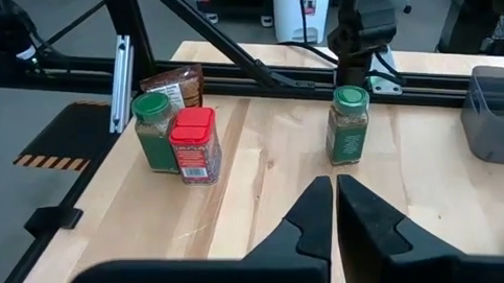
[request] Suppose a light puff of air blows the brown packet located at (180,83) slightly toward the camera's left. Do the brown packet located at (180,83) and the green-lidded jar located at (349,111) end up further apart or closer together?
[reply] Further apart.
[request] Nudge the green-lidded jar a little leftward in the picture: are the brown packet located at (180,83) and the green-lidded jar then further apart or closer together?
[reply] Closer together.
